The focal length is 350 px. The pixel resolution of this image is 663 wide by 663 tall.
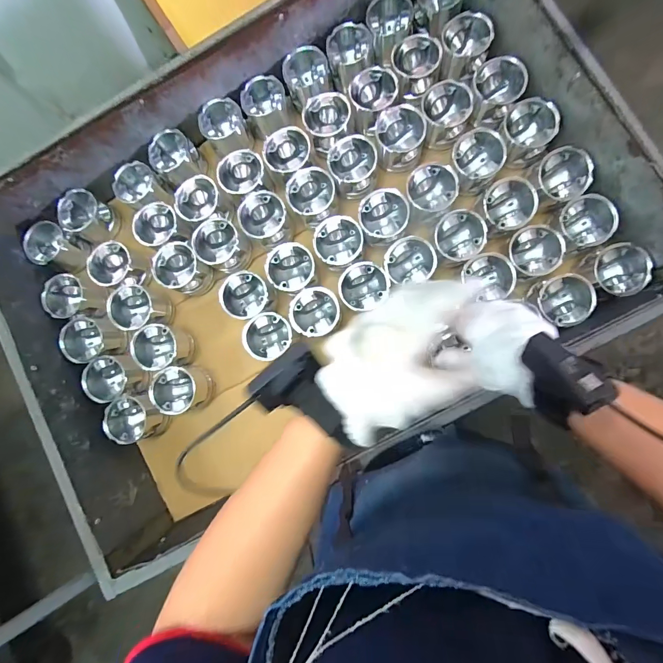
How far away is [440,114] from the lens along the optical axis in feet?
2.263

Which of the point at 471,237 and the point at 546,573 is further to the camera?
the point at 471,237

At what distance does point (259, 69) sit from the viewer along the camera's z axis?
705 mm

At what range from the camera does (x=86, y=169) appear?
757mm

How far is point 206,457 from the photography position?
858mm

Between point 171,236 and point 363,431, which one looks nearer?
point 363,431

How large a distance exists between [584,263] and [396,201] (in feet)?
1.223

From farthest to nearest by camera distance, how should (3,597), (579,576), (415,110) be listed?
(3,597), (415,110), (579,576)

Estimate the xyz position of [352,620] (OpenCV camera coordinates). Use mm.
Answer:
(10, 133, 163)

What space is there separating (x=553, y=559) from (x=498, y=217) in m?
0.653

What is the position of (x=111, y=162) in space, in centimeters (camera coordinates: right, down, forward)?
(-48.6, -37.5, 78.3)

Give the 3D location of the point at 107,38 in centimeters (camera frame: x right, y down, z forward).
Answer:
(-72.4, -94.8, 114.1)

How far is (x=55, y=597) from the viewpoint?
60.3cm

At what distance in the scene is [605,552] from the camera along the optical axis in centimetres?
15.4

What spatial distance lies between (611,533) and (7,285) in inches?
37.11

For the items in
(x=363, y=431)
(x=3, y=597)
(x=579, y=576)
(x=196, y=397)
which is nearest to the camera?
(x=579, y=576)

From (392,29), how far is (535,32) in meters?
0.274

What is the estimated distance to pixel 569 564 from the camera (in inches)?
6.01

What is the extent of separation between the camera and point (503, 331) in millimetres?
365

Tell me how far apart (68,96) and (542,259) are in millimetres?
1511

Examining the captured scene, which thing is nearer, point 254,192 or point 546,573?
point 546,573

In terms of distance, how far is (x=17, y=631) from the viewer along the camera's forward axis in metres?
0.548

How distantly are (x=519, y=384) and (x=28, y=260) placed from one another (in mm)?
939
